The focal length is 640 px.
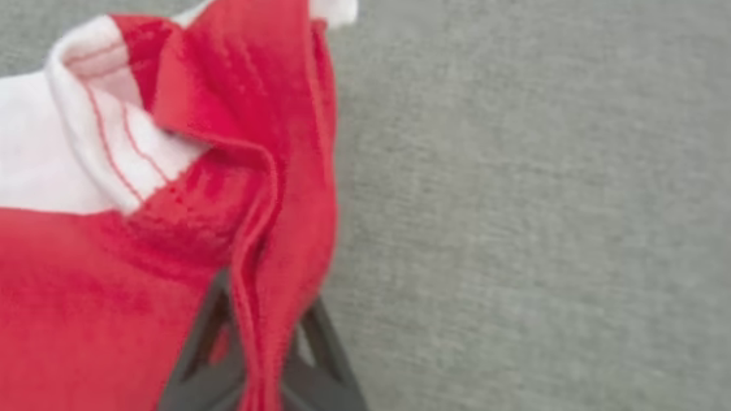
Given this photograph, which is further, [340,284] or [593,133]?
[593,133]

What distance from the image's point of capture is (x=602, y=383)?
12.2 centimetres

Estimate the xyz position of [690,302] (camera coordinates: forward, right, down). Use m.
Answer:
(0.133, 0.063, 0.019)

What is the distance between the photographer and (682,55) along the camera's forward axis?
6.80 inches

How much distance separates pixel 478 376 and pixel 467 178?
44mm

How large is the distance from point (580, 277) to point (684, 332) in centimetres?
2.1

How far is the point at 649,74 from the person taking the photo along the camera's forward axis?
0.548 feet

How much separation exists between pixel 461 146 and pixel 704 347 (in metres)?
0.06

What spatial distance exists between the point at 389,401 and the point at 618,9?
126mm

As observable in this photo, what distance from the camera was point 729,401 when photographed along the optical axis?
0.404ft

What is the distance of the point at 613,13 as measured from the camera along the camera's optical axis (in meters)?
0.18

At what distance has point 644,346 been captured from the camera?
0.13 meters

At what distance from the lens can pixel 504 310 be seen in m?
0.13

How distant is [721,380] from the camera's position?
125 mm

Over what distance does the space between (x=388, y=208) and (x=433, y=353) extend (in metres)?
0.03

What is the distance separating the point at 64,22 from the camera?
160 millimetres

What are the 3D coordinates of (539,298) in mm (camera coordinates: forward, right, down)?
(130, 33, 18)

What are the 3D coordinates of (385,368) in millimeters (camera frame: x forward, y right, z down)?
(119, 4, 30)

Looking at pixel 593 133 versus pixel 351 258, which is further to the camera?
pixel 593 133

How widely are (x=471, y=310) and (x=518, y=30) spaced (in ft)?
0.27
